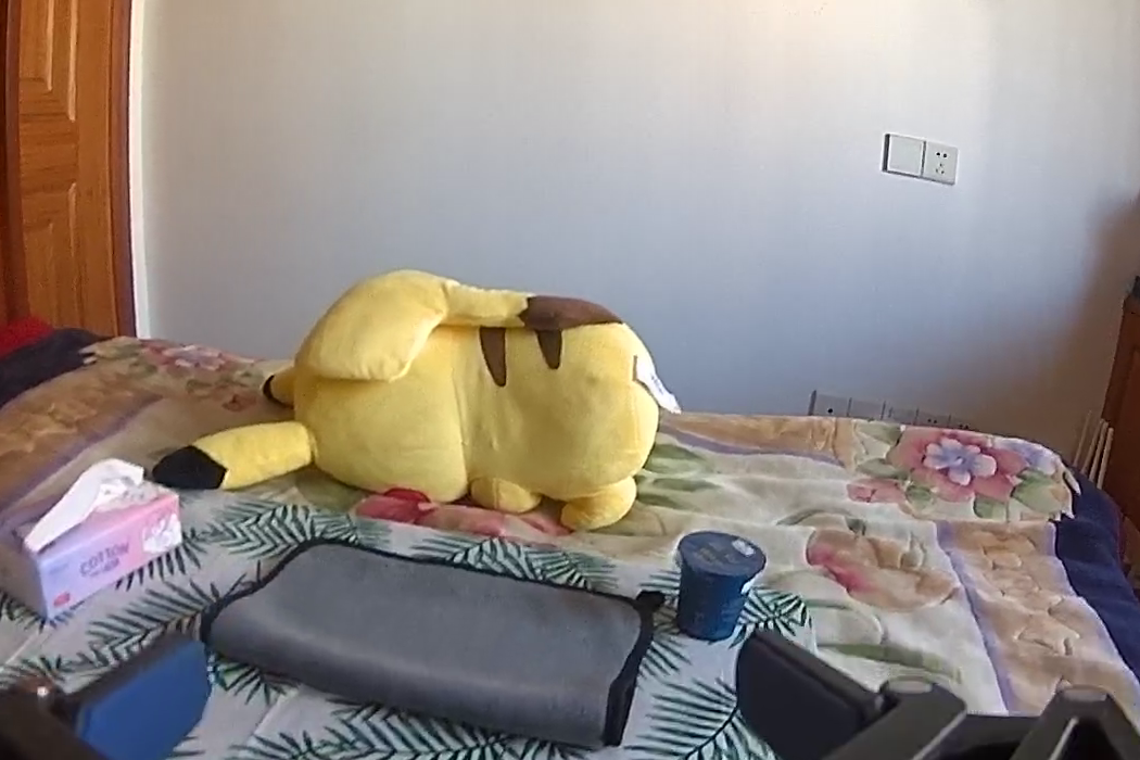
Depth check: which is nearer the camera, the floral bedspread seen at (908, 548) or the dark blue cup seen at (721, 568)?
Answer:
the dark blue cup
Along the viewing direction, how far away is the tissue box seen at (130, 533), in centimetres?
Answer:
60.3 cm from the camera.
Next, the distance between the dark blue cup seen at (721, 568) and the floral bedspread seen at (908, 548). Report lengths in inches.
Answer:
approx 12.8 in
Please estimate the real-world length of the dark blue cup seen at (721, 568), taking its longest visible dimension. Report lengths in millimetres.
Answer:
Around 81 mm long.
